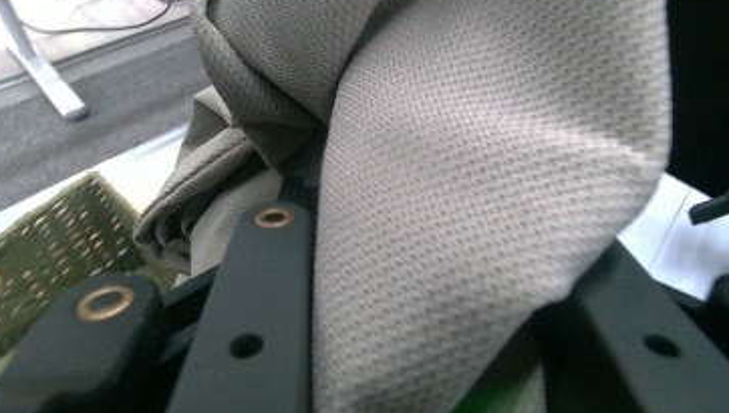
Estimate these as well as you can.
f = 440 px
Q1. Which of the spot at pixel (528, 260) or the spot at pixel (117, 53) is the shorter distance from the camera?
[1] the spot at pixel (117, 53) [2] the spot at pixel (528, 260)
A1. 2

Q2. The spot at pixel (558, 176) and the spot at pixel (643, 250): how much farther off is the second one?
[1] 74 centimetres [2] 44 centimetres
A2. 2

Q3. depth from camera for the spot at pixel (393, 385)
[1] 10 centimetres [2] 6 centimetres [3] 17 centimetres [4] 28 centimetres
A3. 2

